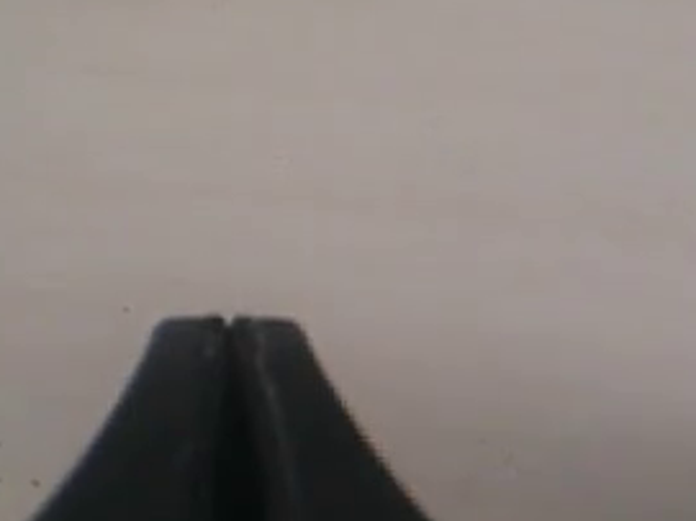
I'm wondering how far pixel (x=109, y=265) is from pixel (x=622, y=21). (Unit: cm) Looks like 28.0 cm.
how far pixel (x=566, y=65) from pixel (x=661, y=306)
(Unit: cm) approx 14.6 cm
How far away does pixel (x=109, y=265) sit from the point where this was shot, in cm? Maybe 40.8 cm.
Ranking pixel (x=661, y=306) and pixel (x=622, y=21) by distance from the camera, which comes out farther? Pixel (x=622, y=21) sits farther back.
Find out if pixel (x=684, y=414) is farther than 50 cm from the camera nope
How far away does pixel (x=566, y=65) sit from the point where this was shot, in cm? Approximately 53.7 cm.
Which has the larger distance to the camera, pixel (x=278, y=3) or pixel (x=106, y=370)? My answer is pixel (x=278, y=3).
